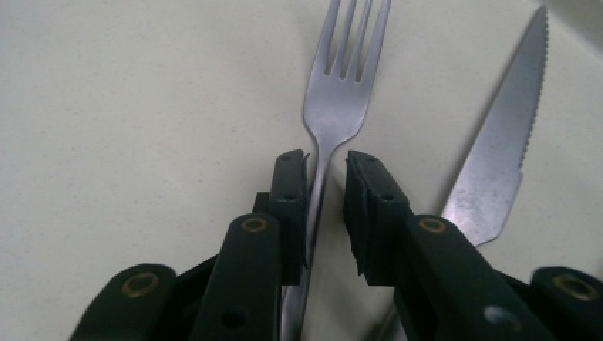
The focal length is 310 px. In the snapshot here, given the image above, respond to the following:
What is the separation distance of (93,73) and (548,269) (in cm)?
15.1

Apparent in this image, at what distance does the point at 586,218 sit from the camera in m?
0.109

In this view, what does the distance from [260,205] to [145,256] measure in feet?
0.172

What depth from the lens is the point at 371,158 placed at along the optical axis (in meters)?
0.091

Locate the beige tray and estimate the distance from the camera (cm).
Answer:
(142, 107), 11.5 cm

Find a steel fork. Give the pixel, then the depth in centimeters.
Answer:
[342, 91], 11.0 centimeters

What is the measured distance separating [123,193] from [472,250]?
0.109 m

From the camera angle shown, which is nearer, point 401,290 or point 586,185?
point 401,290

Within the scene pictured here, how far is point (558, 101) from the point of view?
0.117m

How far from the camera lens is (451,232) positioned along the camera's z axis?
0.222 feet

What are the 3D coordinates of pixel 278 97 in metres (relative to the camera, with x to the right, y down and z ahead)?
(-0.009, -0.028, 0.117)

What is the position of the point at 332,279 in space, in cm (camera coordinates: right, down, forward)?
(1.1, 3.7, 10.5)

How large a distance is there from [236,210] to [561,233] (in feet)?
0.376

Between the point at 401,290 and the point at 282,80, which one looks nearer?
the point at 401,290

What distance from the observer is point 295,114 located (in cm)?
11.6

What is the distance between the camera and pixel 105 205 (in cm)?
10.9

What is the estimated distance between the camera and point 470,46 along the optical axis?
0.397 ft

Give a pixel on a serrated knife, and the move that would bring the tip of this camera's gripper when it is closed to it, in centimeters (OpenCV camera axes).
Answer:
[501,155], offset (6.4, -1.2, 0.0)

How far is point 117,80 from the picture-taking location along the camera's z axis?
0.117 metres
